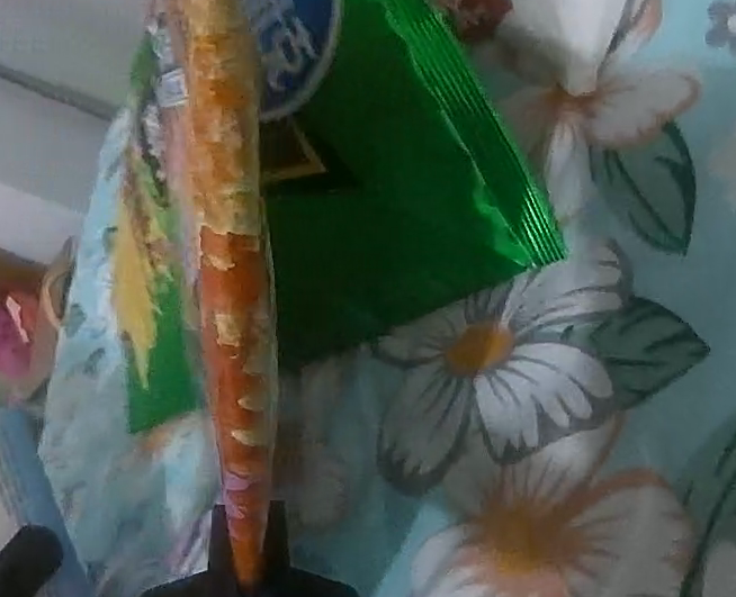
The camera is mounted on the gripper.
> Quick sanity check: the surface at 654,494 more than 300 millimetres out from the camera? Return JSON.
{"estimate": false}
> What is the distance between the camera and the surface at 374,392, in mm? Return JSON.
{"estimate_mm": 223}
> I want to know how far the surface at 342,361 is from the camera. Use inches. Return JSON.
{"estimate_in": 9.4}
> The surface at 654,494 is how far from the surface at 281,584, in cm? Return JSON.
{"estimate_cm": 8.8}
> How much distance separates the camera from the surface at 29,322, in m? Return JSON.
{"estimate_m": 1.228}
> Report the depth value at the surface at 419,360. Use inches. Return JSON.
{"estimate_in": 8.4}
